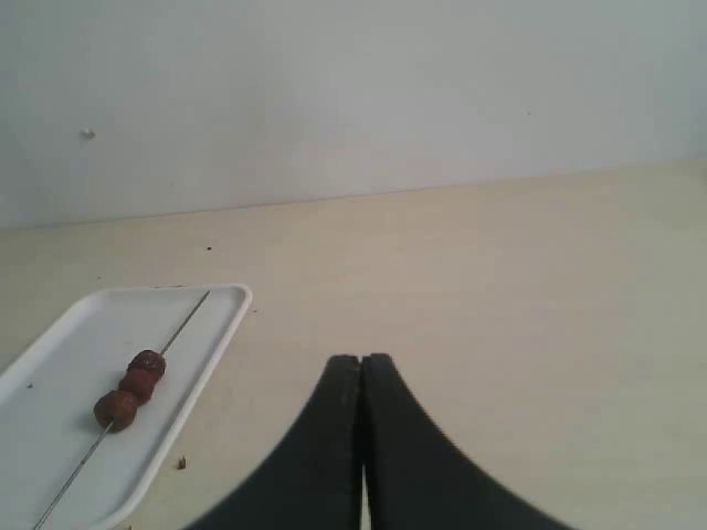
I'm trying to figure out if the tray at (66, 353) or the surface at (686, 483) is closer to the camera. Which?
[A] the tray at (66, 353)
[B] the surface at (686, 483)
B
I'm trying to figure out if the skewer at (189, 318) or the surface at (169, 203) is closer to the camera. Which?
[A] the skewer at (189, 318)
[B] the surface at (169, 203)
A
I'm trying to figure out if the surface at (155, 496) or the surface at (310, 99) is closer to the camera. Which?
[A] the surface at (155, 496)
[B] the surface at (310, 99)
A
